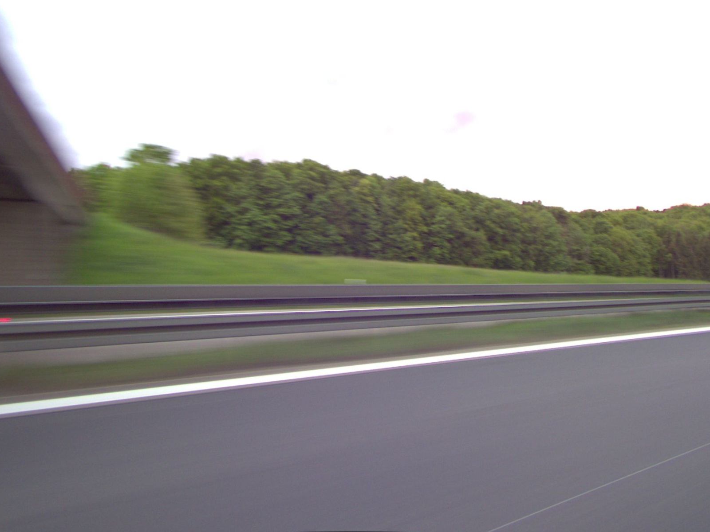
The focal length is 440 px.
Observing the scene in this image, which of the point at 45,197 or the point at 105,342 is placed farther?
the point at 45,197

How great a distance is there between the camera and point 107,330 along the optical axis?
5446 mm

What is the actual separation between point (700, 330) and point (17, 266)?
74.7 ft

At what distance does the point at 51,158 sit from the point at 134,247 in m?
8.74

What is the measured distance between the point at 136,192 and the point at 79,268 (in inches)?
628

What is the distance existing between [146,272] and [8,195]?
21.4ft

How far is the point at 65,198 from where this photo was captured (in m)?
21.1

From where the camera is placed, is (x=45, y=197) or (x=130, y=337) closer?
(x=130, y=337)

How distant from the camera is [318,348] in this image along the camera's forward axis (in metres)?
7.57

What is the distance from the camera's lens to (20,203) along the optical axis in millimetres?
17143

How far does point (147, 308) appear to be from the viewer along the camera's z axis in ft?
26.0

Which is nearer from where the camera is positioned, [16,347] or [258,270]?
[16,347]

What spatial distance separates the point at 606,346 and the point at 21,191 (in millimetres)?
20699

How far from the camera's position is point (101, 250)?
23.3 meters

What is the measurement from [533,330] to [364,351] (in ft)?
15.5

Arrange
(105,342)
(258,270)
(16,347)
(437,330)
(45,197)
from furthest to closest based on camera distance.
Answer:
(258,270) → (45,197) → (437,330) → (105,342) → (16,347)

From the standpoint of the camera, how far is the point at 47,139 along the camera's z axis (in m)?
14.4

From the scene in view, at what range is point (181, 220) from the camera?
37.6 m

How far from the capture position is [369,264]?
3120 centimetres

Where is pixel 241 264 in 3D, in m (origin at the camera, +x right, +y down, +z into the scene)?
(-6.71, -0.11, 25.90)

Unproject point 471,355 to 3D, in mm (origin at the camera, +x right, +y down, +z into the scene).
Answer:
(1989, 1465, 7427)

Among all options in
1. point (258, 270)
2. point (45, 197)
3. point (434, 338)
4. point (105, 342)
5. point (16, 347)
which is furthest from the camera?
point (258, 270)

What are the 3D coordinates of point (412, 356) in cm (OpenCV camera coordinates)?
(95, 144, 721)
